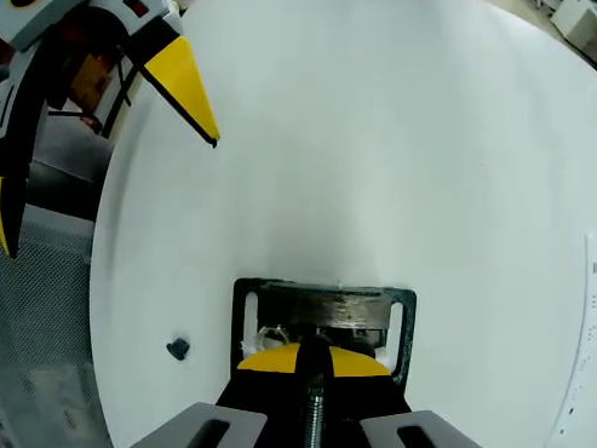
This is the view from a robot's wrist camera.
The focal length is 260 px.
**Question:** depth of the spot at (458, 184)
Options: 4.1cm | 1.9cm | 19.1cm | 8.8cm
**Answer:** 19.1cm

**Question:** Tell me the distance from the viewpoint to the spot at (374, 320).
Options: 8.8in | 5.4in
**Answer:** 5.4in

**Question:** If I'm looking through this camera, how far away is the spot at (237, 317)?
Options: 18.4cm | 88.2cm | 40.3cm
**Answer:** 18.4cm

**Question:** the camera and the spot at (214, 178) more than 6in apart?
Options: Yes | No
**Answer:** Yes

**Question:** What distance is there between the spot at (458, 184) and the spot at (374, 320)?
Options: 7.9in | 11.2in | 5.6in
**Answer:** 5.6in

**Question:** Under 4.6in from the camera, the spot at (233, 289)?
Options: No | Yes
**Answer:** No

